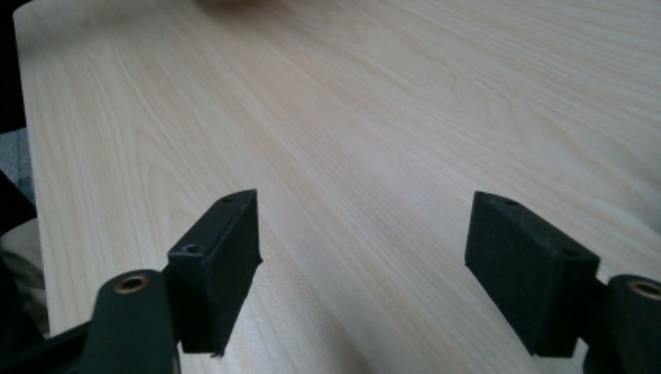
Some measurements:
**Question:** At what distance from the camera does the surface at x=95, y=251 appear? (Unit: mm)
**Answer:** 172 mm

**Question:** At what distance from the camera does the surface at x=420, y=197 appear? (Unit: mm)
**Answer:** 162 mm

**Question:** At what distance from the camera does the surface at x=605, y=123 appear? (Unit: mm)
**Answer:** 171 mm

